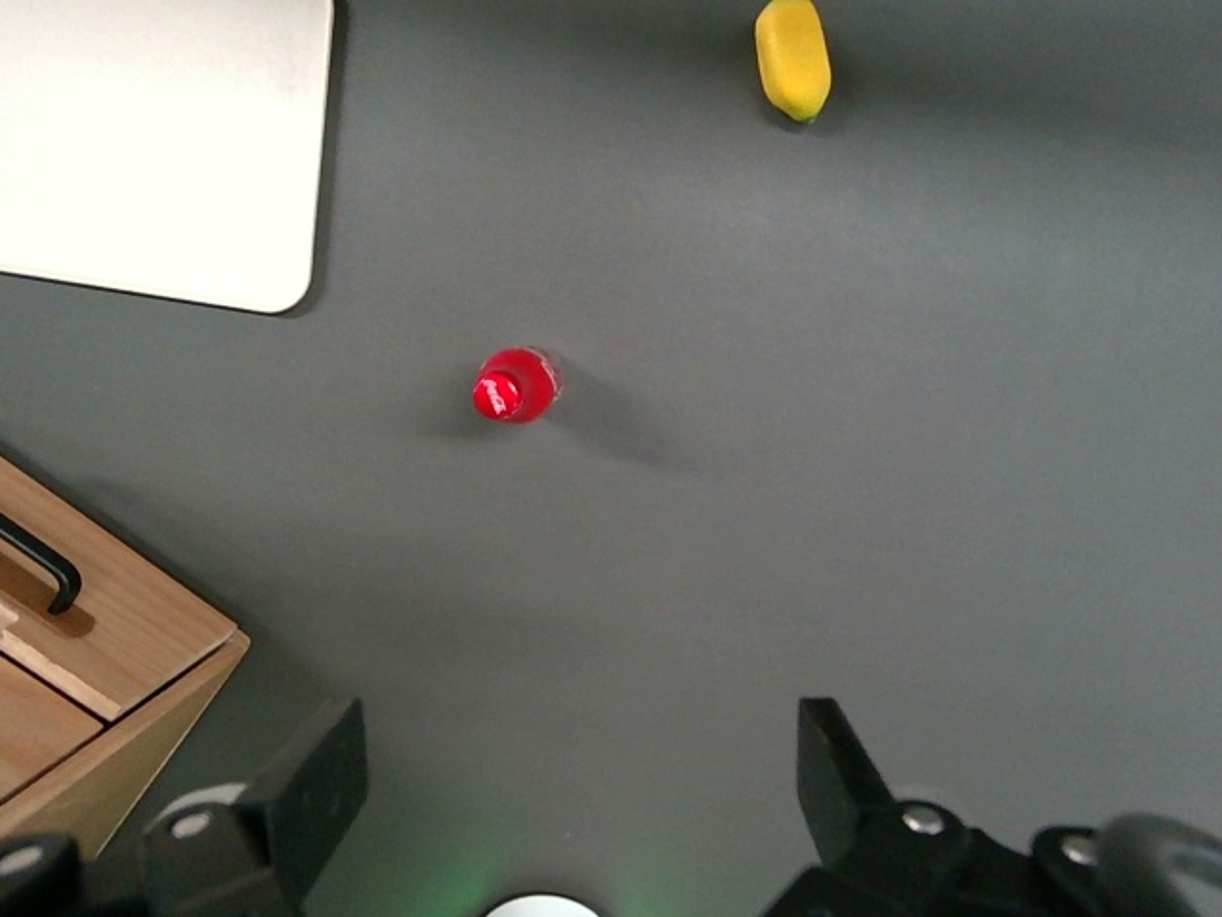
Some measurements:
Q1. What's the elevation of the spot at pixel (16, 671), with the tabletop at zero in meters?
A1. approx. 0.174 m

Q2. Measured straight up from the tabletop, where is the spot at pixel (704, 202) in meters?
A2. approx. 0.000 m

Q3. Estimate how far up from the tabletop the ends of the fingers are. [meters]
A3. approx. 0.476 m

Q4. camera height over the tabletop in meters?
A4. approx. 0.620 m

